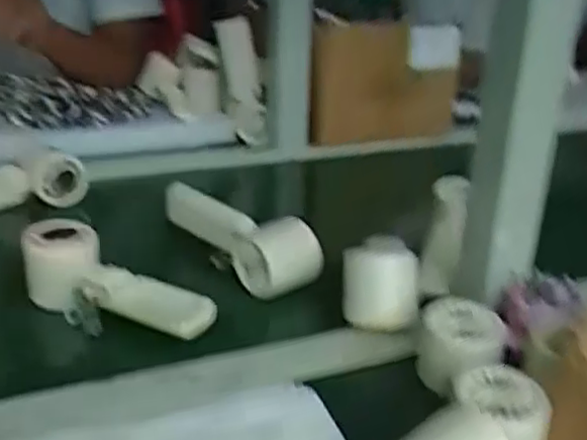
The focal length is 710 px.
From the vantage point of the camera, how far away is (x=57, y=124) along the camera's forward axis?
864 mm

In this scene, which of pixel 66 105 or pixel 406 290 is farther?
pixel 66 105

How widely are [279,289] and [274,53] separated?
0.43m

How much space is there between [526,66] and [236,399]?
0.923 feet

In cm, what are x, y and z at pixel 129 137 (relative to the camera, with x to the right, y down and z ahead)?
(-19.8, -10.0, 86.0)

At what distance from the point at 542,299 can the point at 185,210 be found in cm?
32.0

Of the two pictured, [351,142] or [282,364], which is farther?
[351,142]

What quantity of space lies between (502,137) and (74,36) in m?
0.58

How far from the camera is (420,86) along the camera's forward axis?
99.6cm

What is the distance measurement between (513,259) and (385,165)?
431 millimetres

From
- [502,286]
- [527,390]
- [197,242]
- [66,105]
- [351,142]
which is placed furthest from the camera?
[351,142]

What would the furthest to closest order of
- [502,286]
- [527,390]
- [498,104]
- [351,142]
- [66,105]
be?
[351,142] → [66,105] → [502,286] → [498,104] → [527,390]

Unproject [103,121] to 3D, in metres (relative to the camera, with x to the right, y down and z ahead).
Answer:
(-0.238, -0.124, 0.892)

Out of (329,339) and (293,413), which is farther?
(329,339)

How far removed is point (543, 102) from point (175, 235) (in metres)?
0.36

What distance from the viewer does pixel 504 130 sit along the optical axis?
47.6 centimetres

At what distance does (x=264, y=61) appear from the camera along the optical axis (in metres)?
0.92

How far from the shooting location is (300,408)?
0.43 metres

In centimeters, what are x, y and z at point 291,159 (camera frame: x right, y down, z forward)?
(-0.3, -7.8, 91.7)

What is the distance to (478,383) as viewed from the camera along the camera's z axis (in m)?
0.42

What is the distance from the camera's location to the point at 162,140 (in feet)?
2.89

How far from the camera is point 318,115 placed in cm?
92.0

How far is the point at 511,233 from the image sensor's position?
1.700 ft
